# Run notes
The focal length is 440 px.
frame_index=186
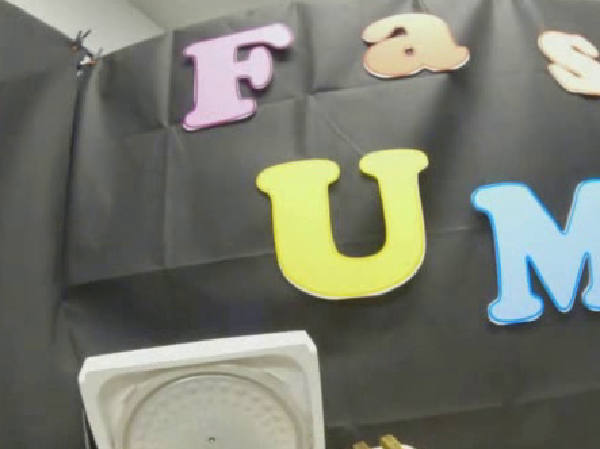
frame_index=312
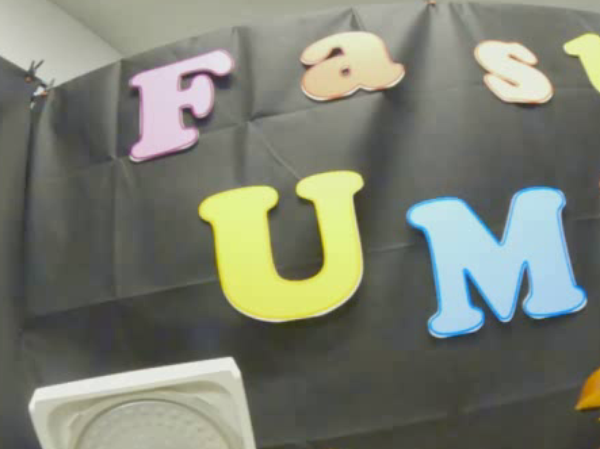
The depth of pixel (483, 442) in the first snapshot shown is 731 mm.
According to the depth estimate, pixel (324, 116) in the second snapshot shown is 1039 mm from the camera.
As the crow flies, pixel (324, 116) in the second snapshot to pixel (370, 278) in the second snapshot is 463 mm.
